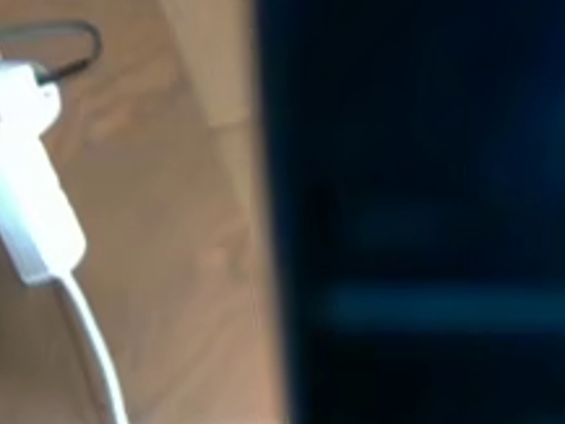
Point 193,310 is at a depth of 88.2 cm.
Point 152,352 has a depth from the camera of 78.5 cm.
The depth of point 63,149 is 73.6 cm.
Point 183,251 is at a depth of 89.3 cm.
